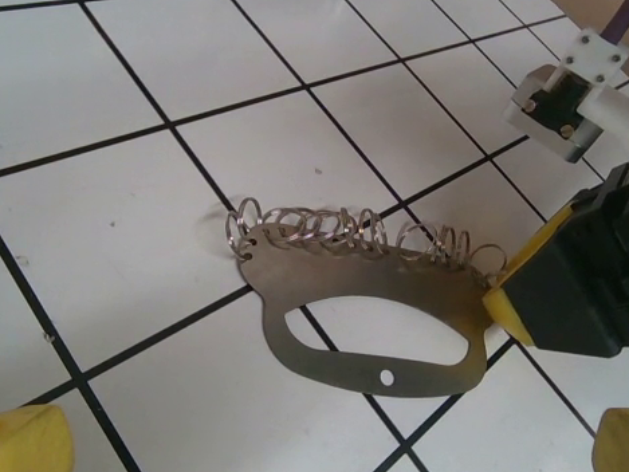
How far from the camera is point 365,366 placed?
25.1cm

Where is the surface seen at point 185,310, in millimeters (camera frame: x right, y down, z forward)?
(-56, 33, 233)

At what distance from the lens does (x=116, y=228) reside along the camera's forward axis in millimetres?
242

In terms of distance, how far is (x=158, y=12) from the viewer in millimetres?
328

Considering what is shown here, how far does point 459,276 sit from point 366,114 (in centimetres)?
12.4

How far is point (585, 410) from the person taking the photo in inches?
11.30

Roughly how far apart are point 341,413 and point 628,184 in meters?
0.16

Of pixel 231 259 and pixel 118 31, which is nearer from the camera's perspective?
pixel 231 259

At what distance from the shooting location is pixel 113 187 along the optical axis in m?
0.25

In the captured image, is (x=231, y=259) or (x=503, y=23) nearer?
(x=231, y=259)

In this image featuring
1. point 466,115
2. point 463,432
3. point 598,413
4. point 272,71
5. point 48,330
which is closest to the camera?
point 48,330

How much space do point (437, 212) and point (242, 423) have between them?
0.18 metres

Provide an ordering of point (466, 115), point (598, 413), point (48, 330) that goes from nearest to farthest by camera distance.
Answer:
point (48, 330)
point (598, 413)
point (466, 115)

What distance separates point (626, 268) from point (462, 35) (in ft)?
1.02

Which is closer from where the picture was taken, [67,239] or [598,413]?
[67,239]

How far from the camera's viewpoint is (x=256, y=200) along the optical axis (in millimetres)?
280

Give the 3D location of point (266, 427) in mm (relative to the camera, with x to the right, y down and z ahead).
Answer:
(-20, 79, 219)

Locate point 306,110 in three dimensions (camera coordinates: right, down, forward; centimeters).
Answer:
(-0.5, -7.8, 33.2)

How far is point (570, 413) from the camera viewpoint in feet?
0.93

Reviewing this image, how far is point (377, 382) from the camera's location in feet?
0.82

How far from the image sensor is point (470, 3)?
498mm

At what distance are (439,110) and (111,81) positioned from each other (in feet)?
0.73
